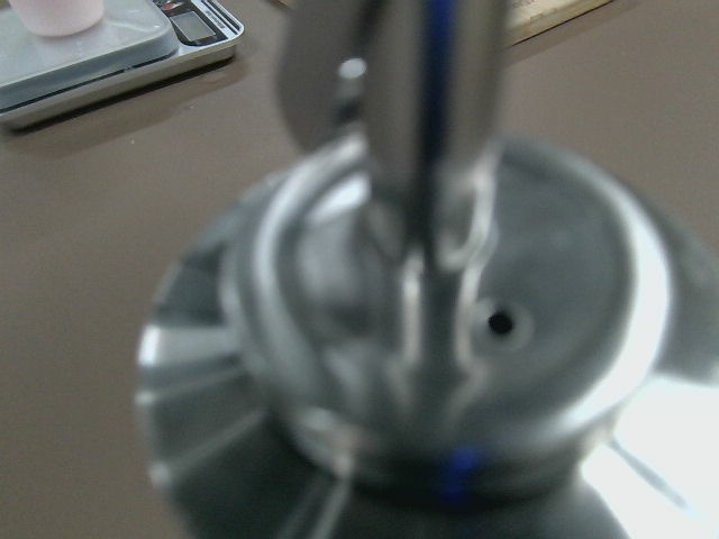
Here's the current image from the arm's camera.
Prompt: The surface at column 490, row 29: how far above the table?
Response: Roughly 14.5 cm.

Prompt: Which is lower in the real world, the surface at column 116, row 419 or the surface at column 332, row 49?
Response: The surface at column 116, row 419.

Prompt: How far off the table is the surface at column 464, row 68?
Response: Roughly 13.6 cm.

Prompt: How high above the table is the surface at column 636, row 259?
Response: Roughly 4.7 cm.

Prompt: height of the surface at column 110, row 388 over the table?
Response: Roughly 0.0 cm.

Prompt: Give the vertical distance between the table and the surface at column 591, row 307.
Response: Roughly 5.7 cm.

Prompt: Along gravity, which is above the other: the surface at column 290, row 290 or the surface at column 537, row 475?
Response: The surface at column 537, row 475.

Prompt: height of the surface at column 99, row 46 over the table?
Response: Roughly 3.9 cm.

